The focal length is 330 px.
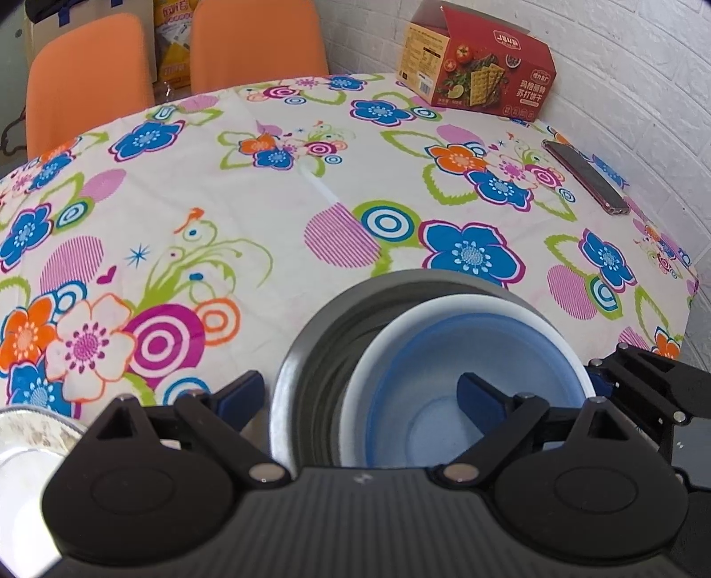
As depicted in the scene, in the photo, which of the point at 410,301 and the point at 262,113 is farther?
the point at 262,113

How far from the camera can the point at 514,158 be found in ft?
1.162

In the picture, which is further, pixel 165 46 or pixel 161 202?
pixel 165 46

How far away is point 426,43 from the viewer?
14.22 inches

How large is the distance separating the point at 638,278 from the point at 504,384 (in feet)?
0.881

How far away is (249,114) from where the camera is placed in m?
0.313

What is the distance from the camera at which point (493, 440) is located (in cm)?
7.2

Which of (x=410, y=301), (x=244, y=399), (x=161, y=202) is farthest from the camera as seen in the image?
(x=161, y=202)

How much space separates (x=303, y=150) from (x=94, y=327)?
22.6cm

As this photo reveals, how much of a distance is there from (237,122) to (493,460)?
36.2cm

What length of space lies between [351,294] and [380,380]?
0.037 m

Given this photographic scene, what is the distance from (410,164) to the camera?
292 mm

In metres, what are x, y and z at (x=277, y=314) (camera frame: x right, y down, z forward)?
(-0.049, 0.010, 0.177)

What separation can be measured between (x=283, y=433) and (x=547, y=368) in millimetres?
113

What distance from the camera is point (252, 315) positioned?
0.569 ft

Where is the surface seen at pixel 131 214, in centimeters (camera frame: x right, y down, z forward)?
(-18.1, -6.2, 20.1)

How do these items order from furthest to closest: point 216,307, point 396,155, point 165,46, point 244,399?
point 165,46 → point 396,155 → point 216,307 → point 244,399

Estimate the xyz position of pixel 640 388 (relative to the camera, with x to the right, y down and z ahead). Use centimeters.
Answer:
(13.4, 4.5, 11.6)

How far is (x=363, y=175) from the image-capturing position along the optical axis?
0.269 meters

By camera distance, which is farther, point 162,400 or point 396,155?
point 396,155

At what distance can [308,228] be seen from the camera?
219 millimetres

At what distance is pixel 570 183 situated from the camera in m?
0.355

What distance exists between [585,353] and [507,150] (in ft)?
0.926
